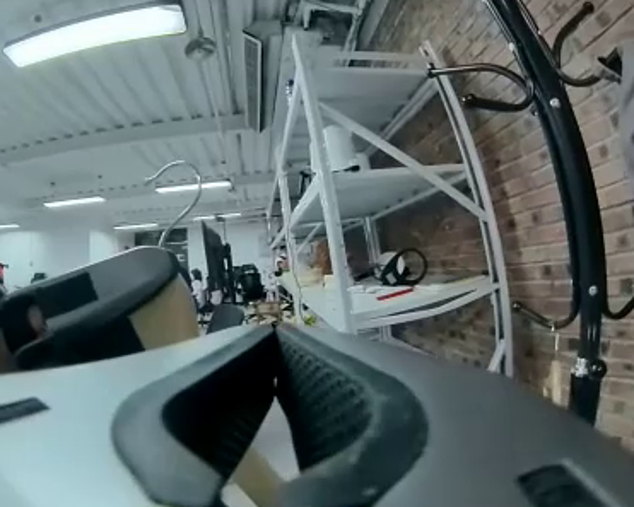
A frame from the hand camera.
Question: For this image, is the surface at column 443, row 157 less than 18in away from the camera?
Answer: nope

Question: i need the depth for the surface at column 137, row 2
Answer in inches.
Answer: around 35.3in

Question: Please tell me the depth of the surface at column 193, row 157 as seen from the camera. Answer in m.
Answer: around 3.292m

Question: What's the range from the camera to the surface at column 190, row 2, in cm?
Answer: around 99.7cm

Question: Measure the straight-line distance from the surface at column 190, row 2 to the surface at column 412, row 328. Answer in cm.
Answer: around 248.0cm

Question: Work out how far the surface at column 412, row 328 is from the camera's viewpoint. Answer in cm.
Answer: around 160.2cm

